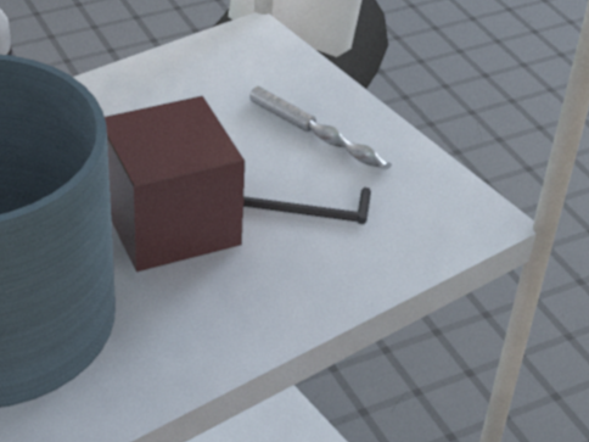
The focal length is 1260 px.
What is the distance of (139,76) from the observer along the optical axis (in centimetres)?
56.5

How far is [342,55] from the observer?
75.7 centimetres

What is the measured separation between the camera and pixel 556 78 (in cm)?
101.6

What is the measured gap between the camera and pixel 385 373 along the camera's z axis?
0.770 metres

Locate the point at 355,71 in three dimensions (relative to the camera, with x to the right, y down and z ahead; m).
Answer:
(0.037, -0.091, 0.771)

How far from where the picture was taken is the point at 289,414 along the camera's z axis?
722mm

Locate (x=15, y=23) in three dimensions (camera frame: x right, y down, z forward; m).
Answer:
(-0.231, -0.163, 1.033)

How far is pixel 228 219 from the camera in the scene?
473mm

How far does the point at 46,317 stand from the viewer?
40.2cm

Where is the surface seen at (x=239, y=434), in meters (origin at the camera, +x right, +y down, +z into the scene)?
(-0.031, 0.120, 0.709)

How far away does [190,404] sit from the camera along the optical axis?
425mm

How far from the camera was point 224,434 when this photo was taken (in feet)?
2.323
